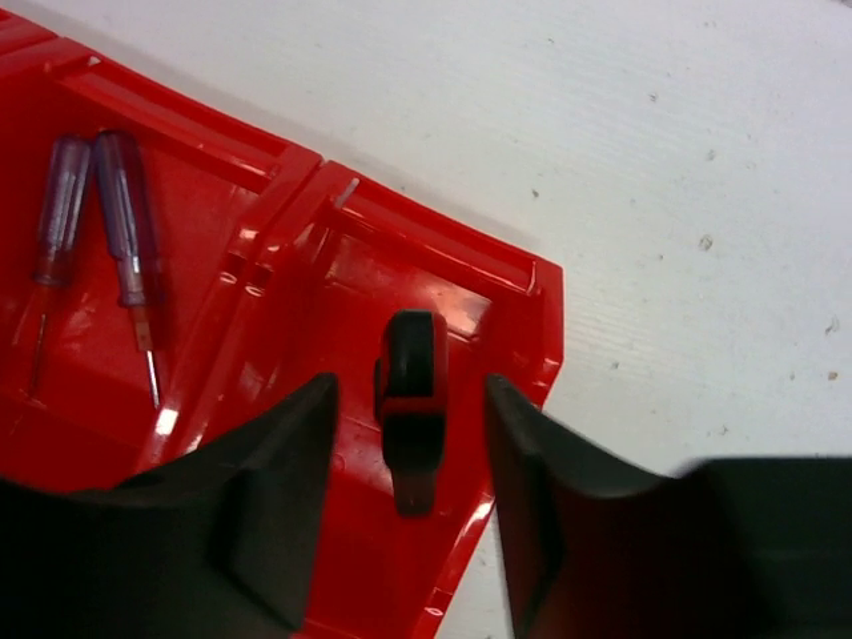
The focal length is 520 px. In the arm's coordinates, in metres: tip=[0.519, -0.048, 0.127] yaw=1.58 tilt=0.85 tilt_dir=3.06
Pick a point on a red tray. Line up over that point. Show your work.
Red tray: at (290, 272)
Spot straight below the gripper: (409, 383)
Error right in the image ≈ -0.043 m
Error up in the image ≈ 0.035 m
Image right, in the arm's axes = (cos(yaw), sin(yaw)) = (cos(1.58), sin(1.58)) = (-0.009, 1.000)
Image up, in the arm's axes = (-sin(yaw), cos(yaw)) = (-1.000, -0.009)
Move = error right * image right + error up * image up = -0.043 * (-0.009, 1.000) + 0.035 * (-1.000, -0.009) = (-0.035, -0.043) m
Target = tip + move = (0.519, -0.048) + (-0.035, -0.043) = (0.484, -0.091) m
Length of the move = sqrt((-0.035)^2 + (-0.043)^2) = 0.055 m
Lined up already (within 0.02 m)? 0.055 >= 0.02, so no
